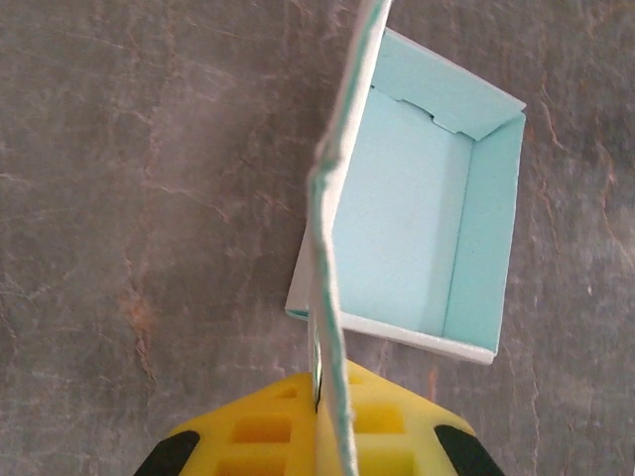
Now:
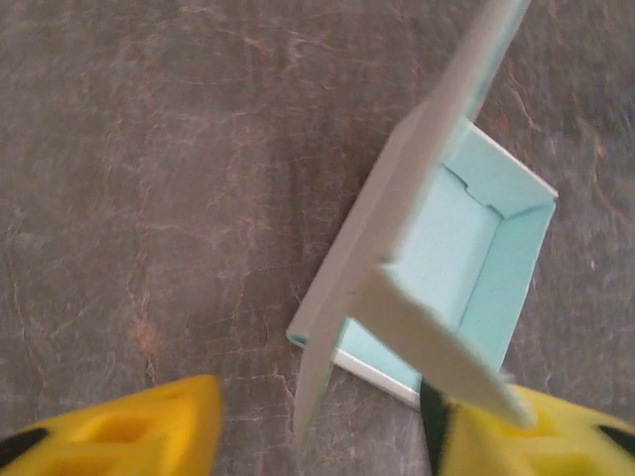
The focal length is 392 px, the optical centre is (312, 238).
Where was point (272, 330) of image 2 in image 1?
[277, 320]
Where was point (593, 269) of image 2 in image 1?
[590, 294]
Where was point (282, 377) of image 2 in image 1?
[281, 370]
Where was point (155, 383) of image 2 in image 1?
[144, 363]
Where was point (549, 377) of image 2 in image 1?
[536, 395]
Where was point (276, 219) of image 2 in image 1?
[295, 199]
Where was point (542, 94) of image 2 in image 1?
[568, 112]
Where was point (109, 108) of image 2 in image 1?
[124, 43]
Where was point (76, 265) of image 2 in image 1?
[67, 219]
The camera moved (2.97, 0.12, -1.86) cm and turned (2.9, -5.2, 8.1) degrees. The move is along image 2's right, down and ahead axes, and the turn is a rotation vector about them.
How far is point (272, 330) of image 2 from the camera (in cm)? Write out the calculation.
Same point in image 1: (277, 320)
Lens distortion: small
With the camera's turn undone = (277, 320) rotated by (-2.9, 5.2, -8.1) degrees = (326, 342)
Disparity in x = 326 - 272 = 54 px
Pixels from centre = 326 - 312 = 14 px
Depth = (focal length * move right - pixels from centre * move ahead) / disparity = (392 * 2.97 - 14 * (-1.86)) / 54 = (1164.24 - (-26.04)) / 54 = 1190.28 / 54 = 22.0 cm
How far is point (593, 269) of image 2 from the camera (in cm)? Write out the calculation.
Same point in image 1: (590, 294)
Lens distortion: small
With the camera's turn undone = (590, 294) rotated by (-2.9, 5.2, -8.1) degrees = (656, 274)
Disparity in x = 656 - 593 = 63 px
Pixels from centre = 656 - 312 = 344 px
Depth = (focal length * move right - pixels from centre * move ahead) / disparity = (392 * 2.97 - 344 * (-1.86)) / 63 = (1164.24 - (-639.84)) / 63 = 1804.08 / 63 = 28.6 cm
